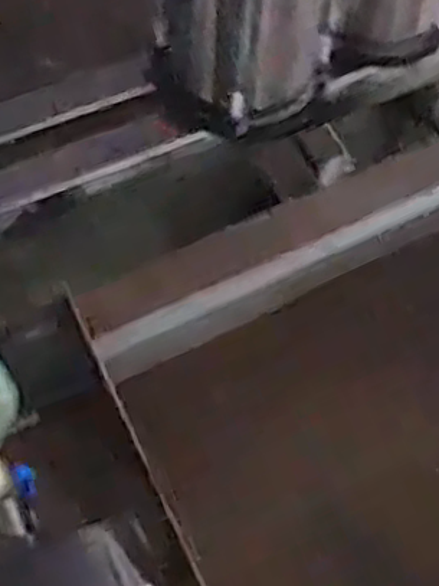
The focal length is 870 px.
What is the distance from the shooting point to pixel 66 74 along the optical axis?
71.0 cm

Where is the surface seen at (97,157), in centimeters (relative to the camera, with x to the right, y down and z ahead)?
(-9.5, -10.6, 68.7)

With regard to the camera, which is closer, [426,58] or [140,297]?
[140,297]

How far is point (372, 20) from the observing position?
26.48 inches

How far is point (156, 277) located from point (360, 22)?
0.846ft

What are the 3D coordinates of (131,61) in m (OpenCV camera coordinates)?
(-0.072, -0.189, 0.709)

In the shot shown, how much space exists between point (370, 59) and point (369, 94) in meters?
0.050

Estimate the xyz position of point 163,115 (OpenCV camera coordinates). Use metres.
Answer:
(-0.045, -0.141, 0.693)

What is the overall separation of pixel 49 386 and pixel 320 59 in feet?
1.080

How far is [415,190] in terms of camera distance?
0.676m

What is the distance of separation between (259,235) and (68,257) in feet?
0.535

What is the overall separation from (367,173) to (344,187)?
0.075 feet

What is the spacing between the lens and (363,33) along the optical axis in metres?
0.682

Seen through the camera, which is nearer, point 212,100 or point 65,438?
point 65,438

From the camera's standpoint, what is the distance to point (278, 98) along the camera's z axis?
2.130 feet

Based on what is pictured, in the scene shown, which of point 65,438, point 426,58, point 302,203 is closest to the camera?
point 65,438

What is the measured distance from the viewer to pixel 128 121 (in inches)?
27.47

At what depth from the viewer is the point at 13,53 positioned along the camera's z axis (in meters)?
0.719

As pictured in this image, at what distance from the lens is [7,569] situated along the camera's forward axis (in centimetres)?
45.4

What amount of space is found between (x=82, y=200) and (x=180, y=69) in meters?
0.132

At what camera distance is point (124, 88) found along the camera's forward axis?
70.9 centimetres

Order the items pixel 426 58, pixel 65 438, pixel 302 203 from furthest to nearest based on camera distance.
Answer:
pixel 426 58, pixel 302 203, pixel 65 438

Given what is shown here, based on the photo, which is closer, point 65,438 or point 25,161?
point 65,438
